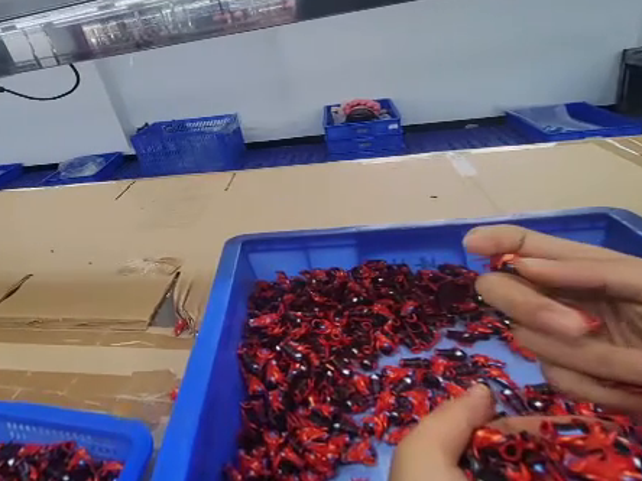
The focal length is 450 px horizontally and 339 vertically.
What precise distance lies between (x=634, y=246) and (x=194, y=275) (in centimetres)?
51.9

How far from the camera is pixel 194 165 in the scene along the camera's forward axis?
8.948ft

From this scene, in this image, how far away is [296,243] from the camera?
585 millimetres

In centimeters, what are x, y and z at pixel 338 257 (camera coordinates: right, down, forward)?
(1.7, 2.4, 60.3)

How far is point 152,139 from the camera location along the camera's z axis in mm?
2613

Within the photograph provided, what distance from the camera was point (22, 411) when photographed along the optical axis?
1.367ft

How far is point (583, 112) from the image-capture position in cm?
382.6

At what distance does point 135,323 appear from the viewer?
0.607 metres

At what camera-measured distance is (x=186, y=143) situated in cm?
267.8

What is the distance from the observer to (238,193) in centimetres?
96.9

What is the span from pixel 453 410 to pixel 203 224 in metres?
0.658

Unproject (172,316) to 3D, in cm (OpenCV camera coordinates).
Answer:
(-20.1, 13.5, 61.5)

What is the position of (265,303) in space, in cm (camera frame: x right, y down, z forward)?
(-6.9, 9.3, 55.5)

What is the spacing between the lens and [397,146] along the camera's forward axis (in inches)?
110.62
